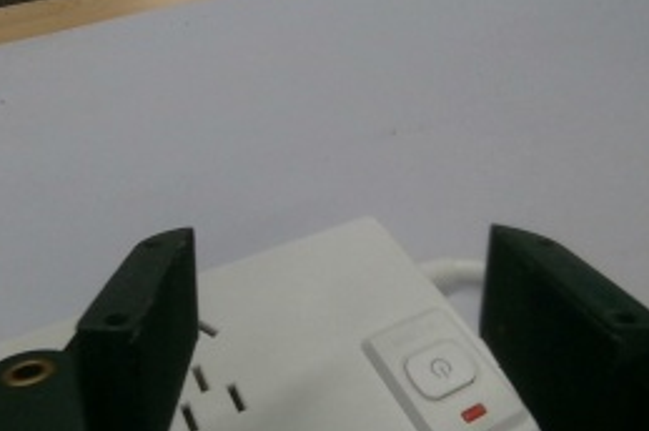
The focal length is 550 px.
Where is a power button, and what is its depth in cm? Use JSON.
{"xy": [434, 374], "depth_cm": 14.5}
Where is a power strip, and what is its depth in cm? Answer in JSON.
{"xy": [304, 321], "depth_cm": 15.6}
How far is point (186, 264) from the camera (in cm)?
10.5
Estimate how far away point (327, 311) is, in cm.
15.9
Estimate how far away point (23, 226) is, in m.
0.210
